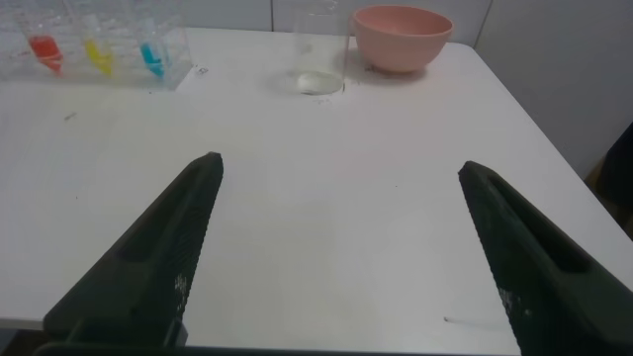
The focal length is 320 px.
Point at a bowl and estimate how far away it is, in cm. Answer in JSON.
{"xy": [394, 24], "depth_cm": 54.3}
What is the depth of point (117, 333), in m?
0.06
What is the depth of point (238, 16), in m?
0.61
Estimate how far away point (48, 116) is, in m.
0.40
